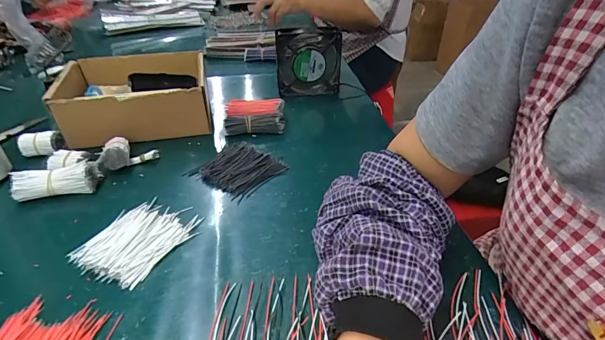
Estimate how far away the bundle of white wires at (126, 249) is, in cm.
39.8
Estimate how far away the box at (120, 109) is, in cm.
61.3
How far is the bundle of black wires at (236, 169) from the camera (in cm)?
50.6
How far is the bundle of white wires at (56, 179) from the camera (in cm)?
46.3
